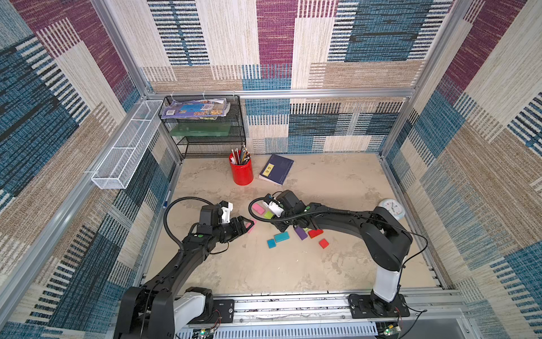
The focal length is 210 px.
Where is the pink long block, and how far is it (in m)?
(257, 208), 0.998 m
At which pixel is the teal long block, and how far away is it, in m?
(281, 237), 0.916 m
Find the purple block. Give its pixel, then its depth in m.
(301, 233), 0.928 m
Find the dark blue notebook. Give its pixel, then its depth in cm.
(276, 169), 116.1 cm
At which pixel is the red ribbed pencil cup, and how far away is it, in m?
(242, 174), 1.081 m
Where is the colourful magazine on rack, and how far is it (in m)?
(203, 108), 0.849 m
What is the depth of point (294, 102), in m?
1.026
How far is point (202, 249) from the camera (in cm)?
59.3
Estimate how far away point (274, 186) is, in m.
1.099
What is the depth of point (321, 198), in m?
1.046
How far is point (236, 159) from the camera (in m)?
1.045
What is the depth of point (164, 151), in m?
1.127
